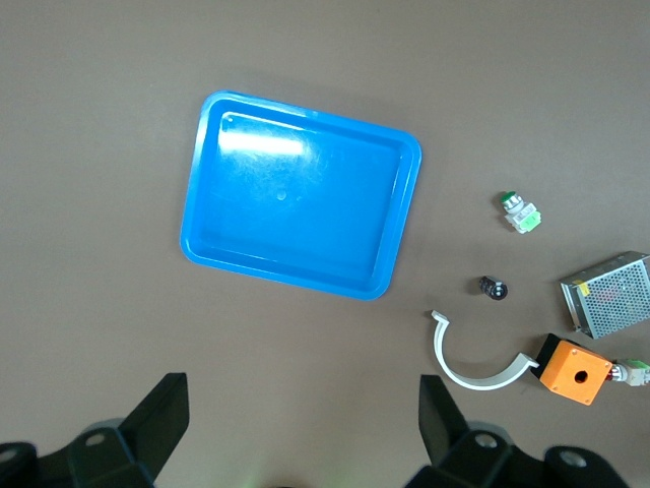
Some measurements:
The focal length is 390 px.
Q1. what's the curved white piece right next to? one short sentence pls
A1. Its right end is next to the orange and black block.

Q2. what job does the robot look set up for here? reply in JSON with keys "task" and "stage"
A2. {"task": "probably picking up loose parts and sorting them into a container", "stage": "not started, nothing is held or placed yet"}

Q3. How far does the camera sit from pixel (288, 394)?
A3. 681 millimeters

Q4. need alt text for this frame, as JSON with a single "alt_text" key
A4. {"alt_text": "Top-down view of an empty blue tray on a plain grey-brown surface, with small hardware parts scattered to the right and black gripper fingers at the bottom edge."}

